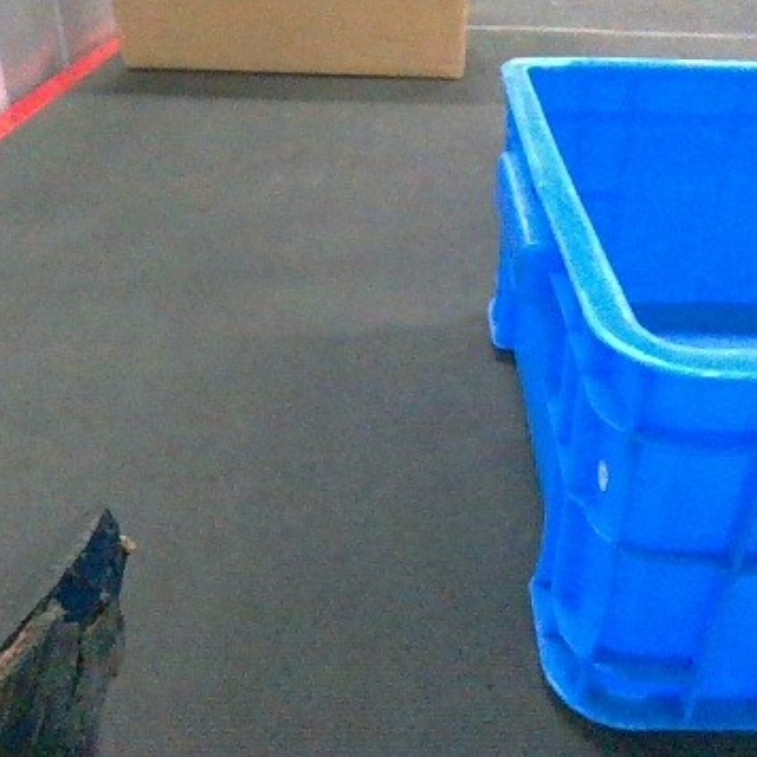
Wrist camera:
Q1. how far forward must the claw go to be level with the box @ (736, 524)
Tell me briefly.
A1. The box @ (736, 524): 0.122 metres.

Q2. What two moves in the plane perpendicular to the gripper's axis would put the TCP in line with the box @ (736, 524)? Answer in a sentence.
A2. Shift 0.090 metres to the right and 0.108 metres down.

